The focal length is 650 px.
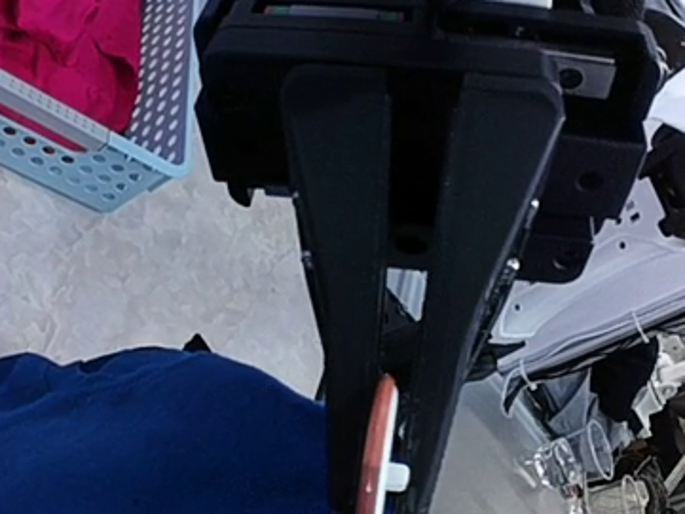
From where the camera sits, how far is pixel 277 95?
0.411 feet

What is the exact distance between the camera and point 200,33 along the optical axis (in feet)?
0.422

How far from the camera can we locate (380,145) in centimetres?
11.0

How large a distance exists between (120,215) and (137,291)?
5.9cm

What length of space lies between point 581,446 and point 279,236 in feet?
1.787

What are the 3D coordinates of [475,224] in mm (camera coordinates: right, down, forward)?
(22, -5, 106)

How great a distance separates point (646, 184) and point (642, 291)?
0.393 metres

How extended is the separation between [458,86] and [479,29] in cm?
1.9

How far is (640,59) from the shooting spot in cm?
12.5

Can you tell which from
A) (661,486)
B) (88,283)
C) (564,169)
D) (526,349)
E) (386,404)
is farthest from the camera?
(661,486)

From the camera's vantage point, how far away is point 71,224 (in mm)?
426

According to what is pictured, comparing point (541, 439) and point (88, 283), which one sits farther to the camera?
point (541, 439)

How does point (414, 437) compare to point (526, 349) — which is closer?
point (414, 437)

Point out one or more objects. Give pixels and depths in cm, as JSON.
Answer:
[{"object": "brooch", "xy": [374, 469], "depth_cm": 8.9}]

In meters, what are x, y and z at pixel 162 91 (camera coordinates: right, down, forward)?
(-0.134, -0.122, 0.471)

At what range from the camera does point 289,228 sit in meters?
0.641

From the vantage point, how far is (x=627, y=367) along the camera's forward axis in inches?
36.87

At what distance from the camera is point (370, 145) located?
0.110m
